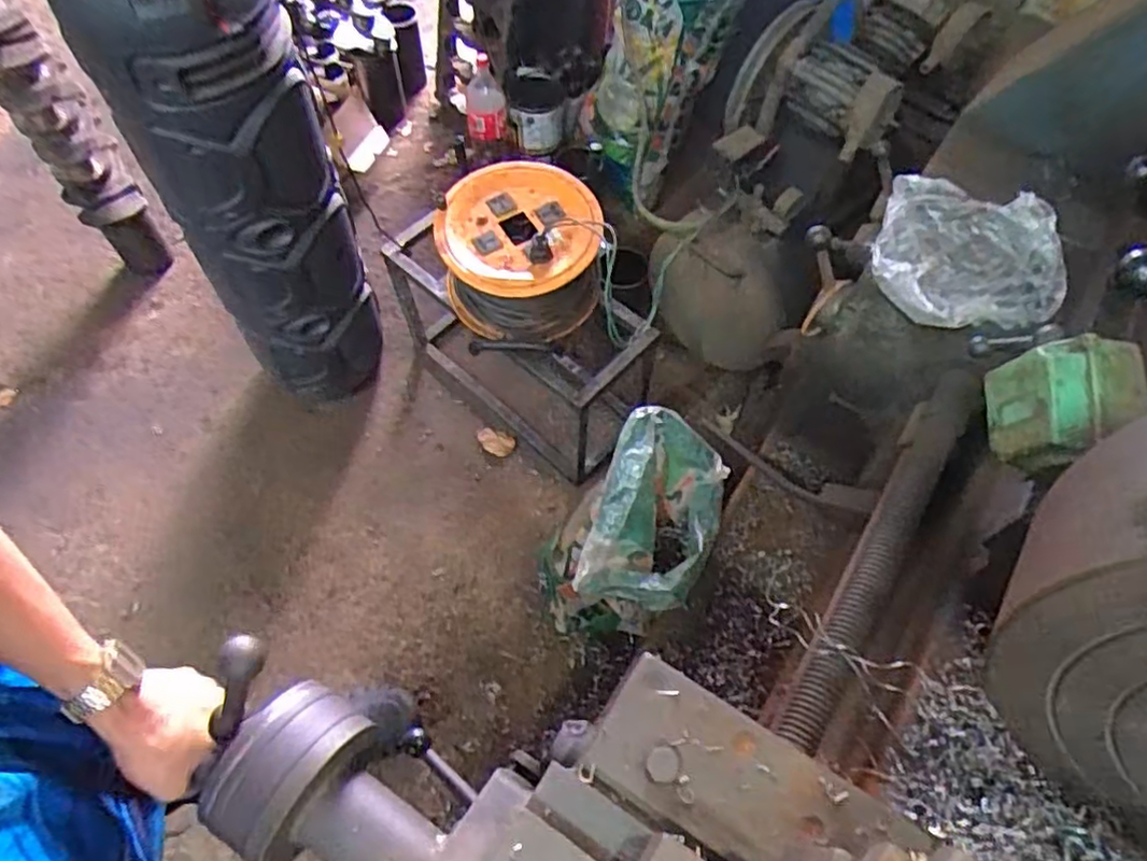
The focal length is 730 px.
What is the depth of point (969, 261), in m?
0.82
